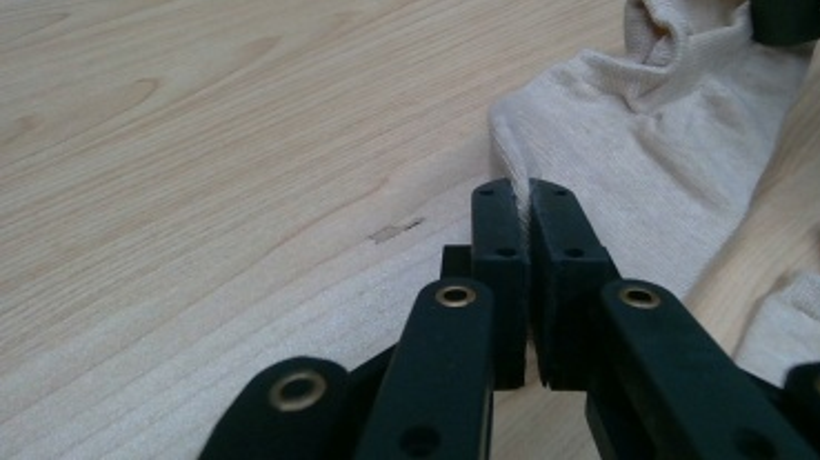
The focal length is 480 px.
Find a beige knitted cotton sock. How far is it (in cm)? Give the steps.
Location: (643, 127)
Edges: (587, 52), (757, 177)
Size in pixels = sqrt((757 - 587)**2 + (177 - 52)**2) = 211 px
Physical size ~ 7.3 cm
Distance = focal length * physical size / size in pixels = 480 * 7.3 / 211 = 16.6 cm
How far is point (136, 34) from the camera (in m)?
0.21
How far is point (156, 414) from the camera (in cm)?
12.2
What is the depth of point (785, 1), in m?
0.15
